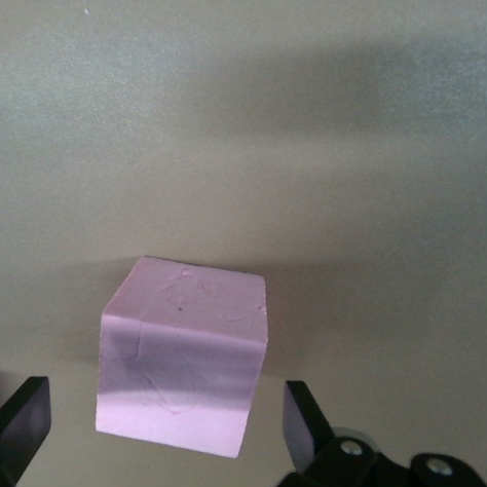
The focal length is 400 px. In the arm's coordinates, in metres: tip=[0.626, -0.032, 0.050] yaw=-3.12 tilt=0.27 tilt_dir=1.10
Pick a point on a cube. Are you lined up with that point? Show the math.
Cube: at (182, 354)
Going straight down, the gripper lands at: (167, 401)
Gap right in the image ≈ 0.007 m
Gap up in the image ≈ 0.025 m
Image right, in the arm's axes = (cos(yaw), sin(yaw)) = (cos(-3.12), sin(-3.12)) = (-1.000, -0.022)
Image up, in the arm's axes = (-sin(yaw), cos(yaw)) = (0.022, -1.000)
Move = gap right × image right + gap up × image up = 0.007 × (-1.000, -0.022) + 0.025 × (0.022, -1.000) = (-0.006, -0.025) m
Goal = tip + move = (0.626, -0.032) + (-0.006, -0.025) = (0.620, -0.057) m
Distance to move = √((-0.006)² + (-0.025)²) = 0.026 m
Lined up (within 0.02 m)? 0.026 ≥ 0.02, so no
